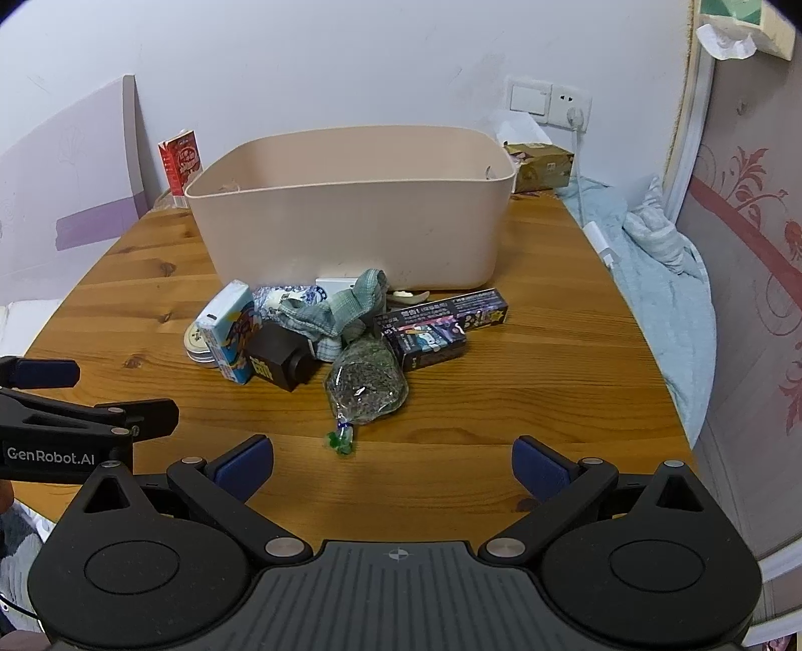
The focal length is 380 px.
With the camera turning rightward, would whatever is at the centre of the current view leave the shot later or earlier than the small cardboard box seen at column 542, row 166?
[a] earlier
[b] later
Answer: a
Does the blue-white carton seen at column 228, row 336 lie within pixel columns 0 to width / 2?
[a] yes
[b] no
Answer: a
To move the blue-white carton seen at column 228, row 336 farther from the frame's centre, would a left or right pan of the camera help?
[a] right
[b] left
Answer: a
